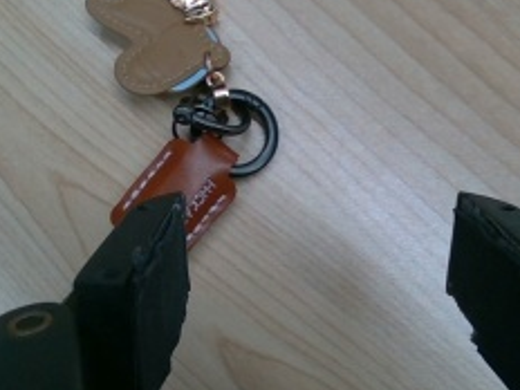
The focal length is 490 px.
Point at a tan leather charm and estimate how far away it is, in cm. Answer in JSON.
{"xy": [189, 166], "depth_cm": 14.9}
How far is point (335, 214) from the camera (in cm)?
15.4
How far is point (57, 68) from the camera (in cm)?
16.0
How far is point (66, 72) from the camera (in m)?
0.160
